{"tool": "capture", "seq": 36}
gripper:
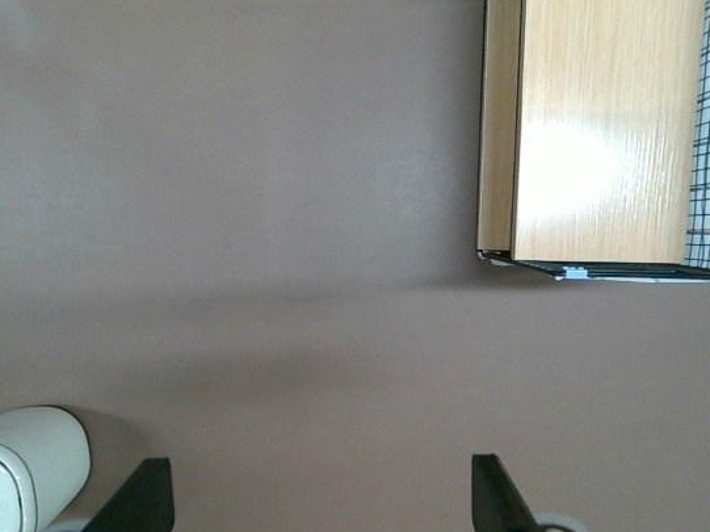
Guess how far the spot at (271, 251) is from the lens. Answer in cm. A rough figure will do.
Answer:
61 centimetres
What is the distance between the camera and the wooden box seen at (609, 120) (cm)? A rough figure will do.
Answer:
44 centimetres
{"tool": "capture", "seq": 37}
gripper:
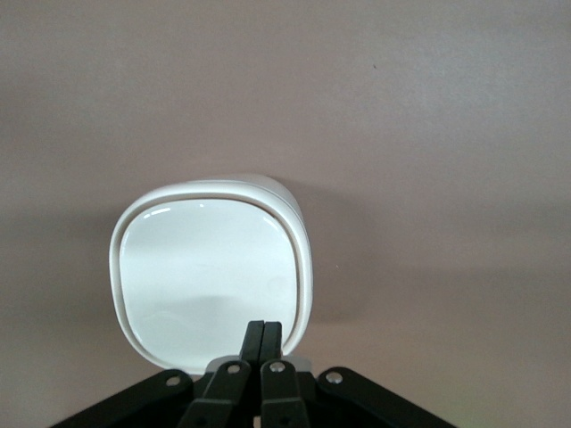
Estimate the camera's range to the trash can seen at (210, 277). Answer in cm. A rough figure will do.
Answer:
21 centimetres
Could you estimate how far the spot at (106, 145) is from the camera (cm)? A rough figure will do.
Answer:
33 centimetres
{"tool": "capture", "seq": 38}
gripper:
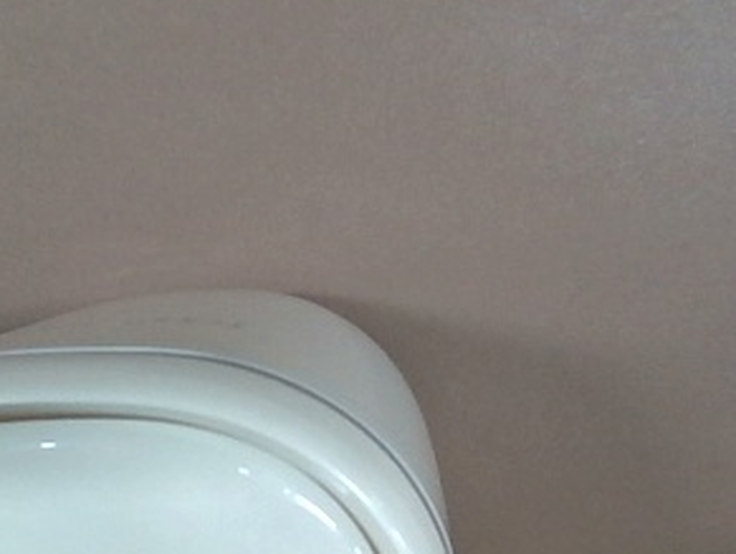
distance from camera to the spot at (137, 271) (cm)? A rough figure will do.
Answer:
28 centimetres
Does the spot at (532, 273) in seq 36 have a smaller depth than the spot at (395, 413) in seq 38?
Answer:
no
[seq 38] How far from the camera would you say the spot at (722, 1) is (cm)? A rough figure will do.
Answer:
26 centimetres
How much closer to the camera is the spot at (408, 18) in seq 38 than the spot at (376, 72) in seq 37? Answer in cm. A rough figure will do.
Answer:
5 centimetres
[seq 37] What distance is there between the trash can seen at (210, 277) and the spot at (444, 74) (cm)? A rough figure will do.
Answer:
27 centimetres
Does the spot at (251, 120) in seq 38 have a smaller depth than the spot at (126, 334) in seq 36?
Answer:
yes
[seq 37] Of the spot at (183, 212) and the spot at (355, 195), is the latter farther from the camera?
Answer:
yes
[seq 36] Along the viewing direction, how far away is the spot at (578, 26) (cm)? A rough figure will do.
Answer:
44 centimetres
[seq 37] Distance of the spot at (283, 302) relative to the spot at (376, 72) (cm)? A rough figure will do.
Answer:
22 centimetres
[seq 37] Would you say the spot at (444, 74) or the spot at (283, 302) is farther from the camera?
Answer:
the spot at (444, 74)
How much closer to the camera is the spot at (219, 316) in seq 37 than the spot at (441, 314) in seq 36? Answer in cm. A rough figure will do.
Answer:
40 centimetres
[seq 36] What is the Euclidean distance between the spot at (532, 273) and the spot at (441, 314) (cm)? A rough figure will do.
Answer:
12 centimetres
